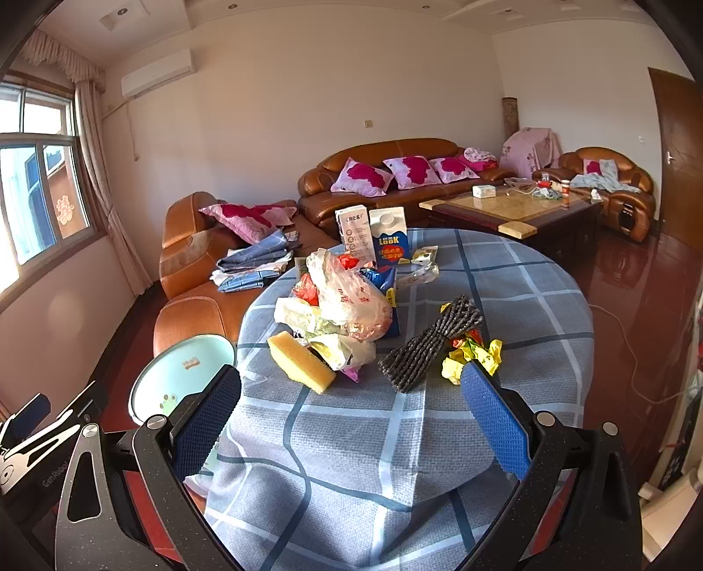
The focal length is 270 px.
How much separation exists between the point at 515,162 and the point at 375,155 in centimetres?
203.7

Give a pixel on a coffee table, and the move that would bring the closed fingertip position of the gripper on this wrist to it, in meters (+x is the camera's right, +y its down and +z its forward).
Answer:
[519,207], offset (0.973, -0.500, 1.146)

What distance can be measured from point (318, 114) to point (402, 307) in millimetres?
2788

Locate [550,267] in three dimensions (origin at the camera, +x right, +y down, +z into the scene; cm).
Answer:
(37.2, -3.8, 39.7)

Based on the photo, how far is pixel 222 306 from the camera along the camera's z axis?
1.036 meters

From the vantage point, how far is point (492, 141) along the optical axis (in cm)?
324.3

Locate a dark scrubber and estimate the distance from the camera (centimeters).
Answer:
(429, 349), 26.6 centimeters

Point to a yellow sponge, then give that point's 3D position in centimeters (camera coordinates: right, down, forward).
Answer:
(301, 361), at (-5.1, 8.1, 29.2)

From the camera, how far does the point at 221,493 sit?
0.924 feet

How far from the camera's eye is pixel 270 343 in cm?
30.6

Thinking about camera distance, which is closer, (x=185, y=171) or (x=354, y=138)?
(x=185, y=171)

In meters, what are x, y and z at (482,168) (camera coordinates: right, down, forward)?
(1.462, -1.298, 2.485)

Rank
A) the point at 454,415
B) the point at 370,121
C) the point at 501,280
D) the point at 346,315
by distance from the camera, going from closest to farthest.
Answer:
the point at 454,415, the point at 346,315, the point at 501,280, the point at 370,121

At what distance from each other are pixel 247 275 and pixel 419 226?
1.596 metres

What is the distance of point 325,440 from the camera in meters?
0.229

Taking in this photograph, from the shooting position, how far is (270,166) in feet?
8.248

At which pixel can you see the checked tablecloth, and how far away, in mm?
(505, 286), 395 mm

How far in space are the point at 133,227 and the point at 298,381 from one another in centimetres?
294.0

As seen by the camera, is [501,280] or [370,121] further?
[370,121]

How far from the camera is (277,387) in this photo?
0.296m

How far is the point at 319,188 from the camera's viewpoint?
2421 mm
